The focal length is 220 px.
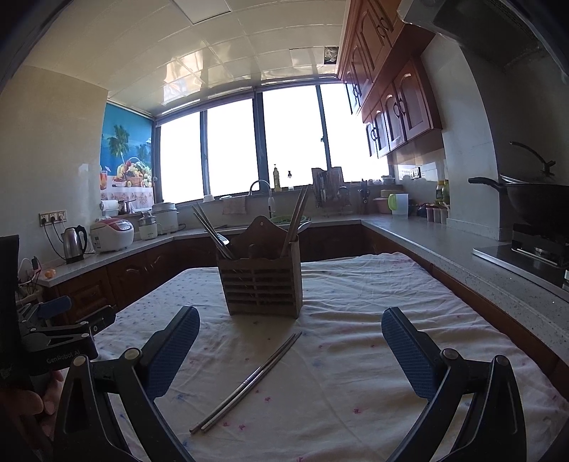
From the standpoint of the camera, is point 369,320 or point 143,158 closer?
point 369,320

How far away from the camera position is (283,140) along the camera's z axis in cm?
205.1

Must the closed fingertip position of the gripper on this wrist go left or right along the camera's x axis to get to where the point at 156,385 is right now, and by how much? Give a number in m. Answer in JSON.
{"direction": "left", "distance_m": 0.051}

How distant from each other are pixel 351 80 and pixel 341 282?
1833 mm

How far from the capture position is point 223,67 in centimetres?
144.9

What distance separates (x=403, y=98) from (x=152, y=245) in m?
1.831

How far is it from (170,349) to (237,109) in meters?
2.541

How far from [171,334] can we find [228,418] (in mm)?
169

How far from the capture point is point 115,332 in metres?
0.315

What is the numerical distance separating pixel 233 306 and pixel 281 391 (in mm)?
226

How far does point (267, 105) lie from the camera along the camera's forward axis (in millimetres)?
1997

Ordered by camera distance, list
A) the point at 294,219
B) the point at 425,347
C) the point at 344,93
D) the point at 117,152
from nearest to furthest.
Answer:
the point at 425,347, the point at 294,219, the point at 117,152, the point at 344,93

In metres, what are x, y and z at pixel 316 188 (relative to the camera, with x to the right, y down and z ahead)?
(0.225, -0.456, 1.750)

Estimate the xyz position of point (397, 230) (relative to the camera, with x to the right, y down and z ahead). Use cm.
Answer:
(45.4, -5.6, 83.7)

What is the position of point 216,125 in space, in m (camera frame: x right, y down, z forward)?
(-0.815, -1.324, 2.093)

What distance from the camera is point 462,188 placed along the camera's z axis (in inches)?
26.23

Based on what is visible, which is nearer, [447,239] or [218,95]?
[447,239]

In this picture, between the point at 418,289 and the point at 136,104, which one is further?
the point at 136,104

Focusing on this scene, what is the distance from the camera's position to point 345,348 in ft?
0.907

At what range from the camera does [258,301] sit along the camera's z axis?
1.287ft

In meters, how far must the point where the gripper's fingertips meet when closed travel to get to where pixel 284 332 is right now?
0.235

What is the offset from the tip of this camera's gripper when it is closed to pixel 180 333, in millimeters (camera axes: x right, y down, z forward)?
(-50, 3, -45)

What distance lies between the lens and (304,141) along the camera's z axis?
6.664 feet

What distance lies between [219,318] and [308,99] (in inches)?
90.56

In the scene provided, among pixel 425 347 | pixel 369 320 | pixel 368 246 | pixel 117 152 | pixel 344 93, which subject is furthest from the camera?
pixel 344 93

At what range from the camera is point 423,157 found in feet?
4.319

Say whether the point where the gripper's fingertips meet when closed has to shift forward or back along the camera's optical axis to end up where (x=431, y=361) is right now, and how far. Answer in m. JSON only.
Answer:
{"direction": "back", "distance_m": 0.070}
